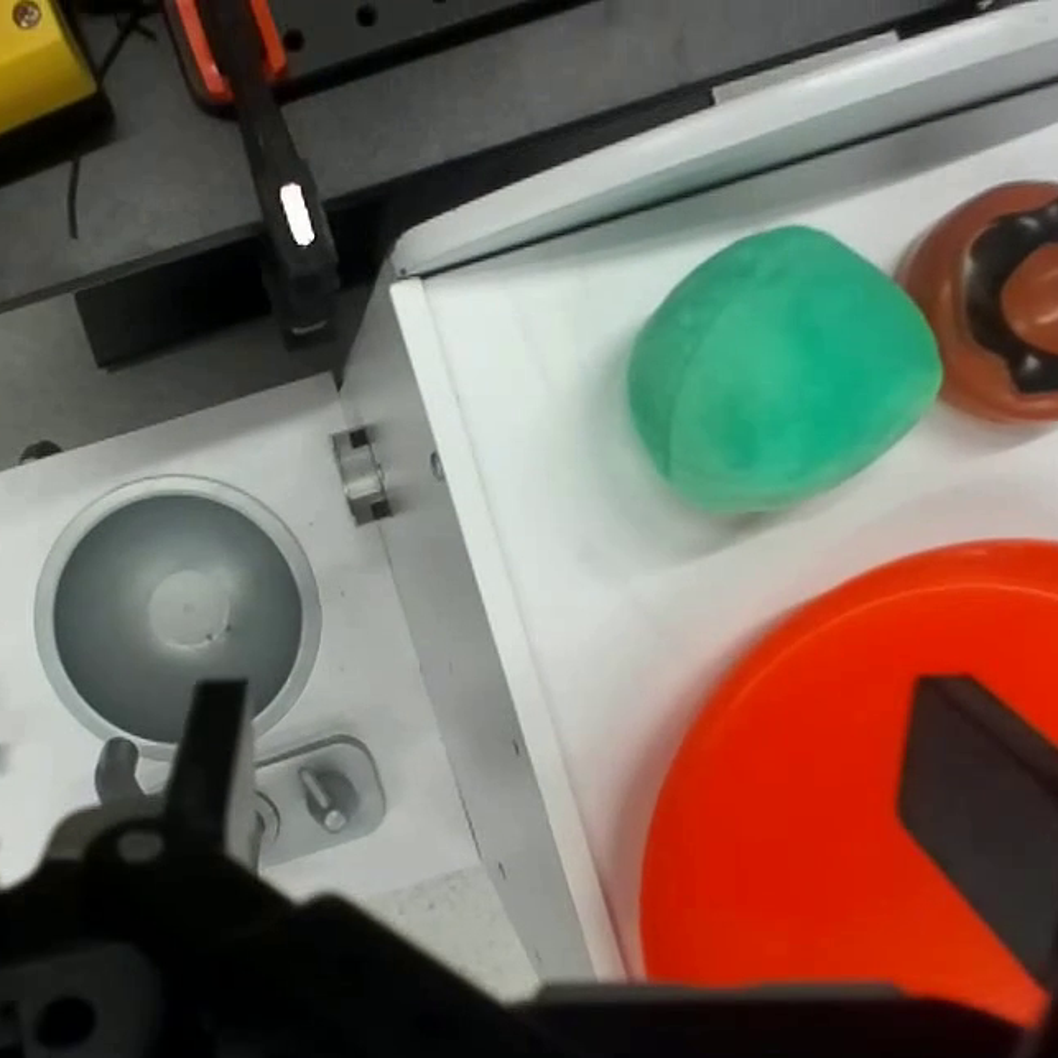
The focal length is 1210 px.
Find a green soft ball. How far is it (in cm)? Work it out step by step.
Location: (779, 372)
Endpoints: (649, 455), (899, 288)
Apparent size = √((899 - 649)² + (455 - 288)²) = 301 px
Actual size ≈ 6.5 cm
Depth = focal length · actual size / apparent size = 1210 · 6.5 / 301 = 26.1 cm
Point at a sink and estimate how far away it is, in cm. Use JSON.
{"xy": [178, 611], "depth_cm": 73.1}
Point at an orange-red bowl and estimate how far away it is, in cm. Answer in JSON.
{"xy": [843, 774], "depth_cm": 32.0}
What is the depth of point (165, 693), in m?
0.72
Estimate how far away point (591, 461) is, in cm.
31.8
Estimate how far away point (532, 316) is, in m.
0.32
